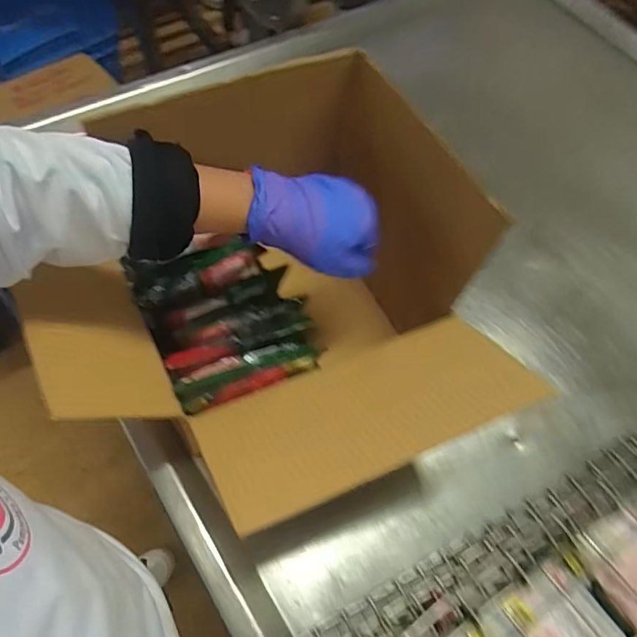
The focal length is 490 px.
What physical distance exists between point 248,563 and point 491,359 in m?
0.308

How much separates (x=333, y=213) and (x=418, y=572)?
314 millimetres

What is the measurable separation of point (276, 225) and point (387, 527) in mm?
333

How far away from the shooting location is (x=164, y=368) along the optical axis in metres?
0.432

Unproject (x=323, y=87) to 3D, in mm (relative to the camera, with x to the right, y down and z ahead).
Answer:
(-1, -231, 538)

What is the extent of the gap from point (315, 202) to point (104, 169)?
6.88 inches

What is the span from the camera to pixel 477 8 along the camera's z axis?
3.814 ft

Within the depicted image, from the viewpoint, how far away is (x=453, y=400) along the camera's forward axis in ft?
1.418

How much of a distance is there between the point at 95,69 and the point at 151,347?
0.968 m

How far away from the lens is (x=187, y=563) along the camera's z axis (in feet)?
3.698

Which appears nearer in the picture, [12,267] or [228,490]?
[12,267]

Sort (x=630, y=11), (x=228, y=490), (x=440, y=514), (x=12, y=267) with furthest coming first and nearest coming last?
1. (x=630, y=11)
2. (x=440, y=514)
3. (x=228, y=490)
4. (x=12, y=267)

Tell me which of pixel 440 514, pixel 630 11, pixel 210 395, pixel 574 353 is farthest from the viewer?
pixel 630 11

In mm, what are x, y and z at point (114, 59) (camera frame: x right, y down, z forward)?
(-580, -715, 1397)

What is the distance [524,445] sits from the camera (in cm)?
59.4

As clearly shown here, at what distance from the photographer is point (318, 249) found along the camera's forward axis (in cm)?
43.2

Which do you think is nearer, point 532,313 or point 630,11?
point 532,313

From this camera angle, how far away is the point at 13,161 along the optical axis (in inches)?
11.29

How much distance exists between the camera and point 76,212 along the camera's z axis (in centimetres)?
32.2

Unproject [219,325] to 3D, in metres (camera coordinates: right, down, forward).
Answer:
(-0.104, 0.009, 0.494)

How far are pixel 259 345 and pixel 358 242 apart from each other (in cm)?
13.4

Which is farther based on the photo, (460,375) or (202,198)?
(460,375)

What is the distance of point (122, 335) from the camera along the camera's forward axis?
422mm
